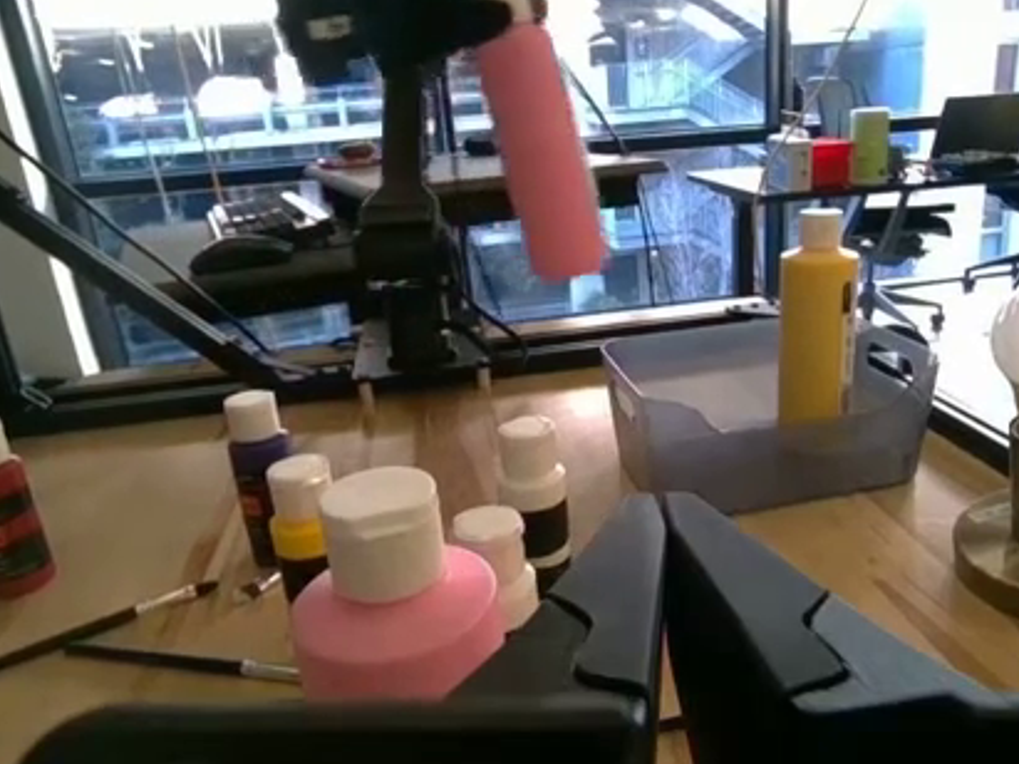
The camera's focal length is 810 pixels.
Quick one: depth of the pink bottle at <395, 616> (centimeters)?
Maybe 18.1 centimeters.
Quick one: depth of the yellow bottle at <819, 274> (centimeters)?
Maybe 48.0 centimeters.
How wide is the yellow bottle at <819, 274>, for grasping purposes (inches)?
That'd be about 1.7 inches.
